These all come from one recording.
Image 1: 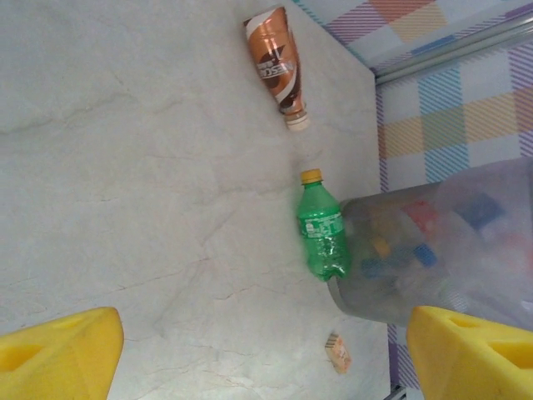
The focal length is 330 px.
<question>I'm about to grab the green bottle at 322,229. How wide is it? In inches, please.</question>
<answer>2.3 inches</answer>
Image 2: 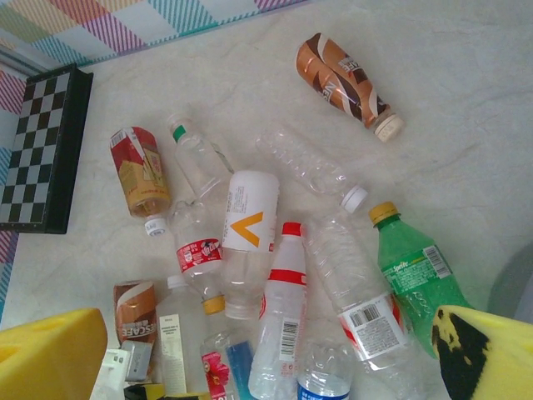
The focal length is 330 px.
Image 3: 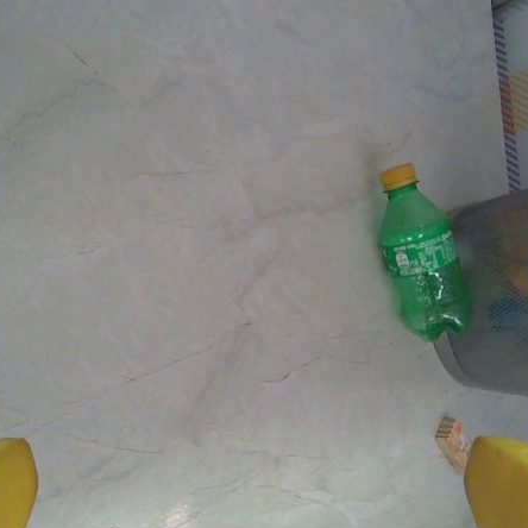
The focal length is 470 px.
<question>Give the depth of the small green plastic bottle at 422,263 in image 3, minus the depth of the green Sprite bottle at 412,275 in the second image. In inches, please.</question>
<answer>3.5 inches</answer>
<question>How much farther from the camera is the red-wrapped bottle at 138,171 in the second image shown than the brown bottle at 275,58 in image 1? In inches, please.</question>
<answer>3.4 inches</answer>
